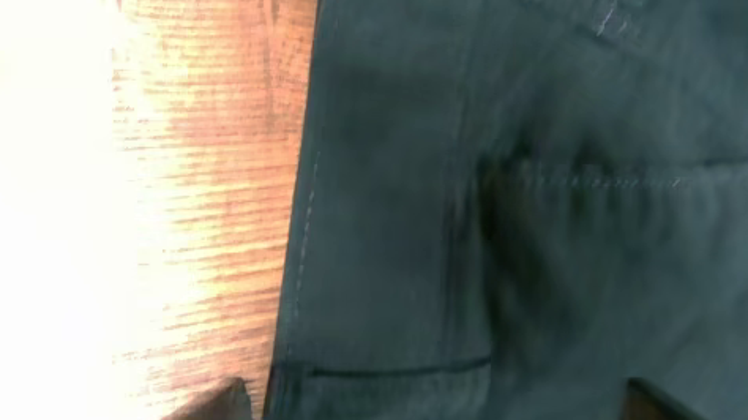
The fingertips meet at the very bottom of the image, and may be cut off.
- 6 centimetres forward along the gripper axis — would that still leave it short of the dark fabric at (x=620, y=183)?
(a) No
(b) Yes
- (b) Yes
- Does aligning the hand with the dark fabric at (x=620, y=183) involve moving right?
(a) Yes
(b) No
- (a) Yes
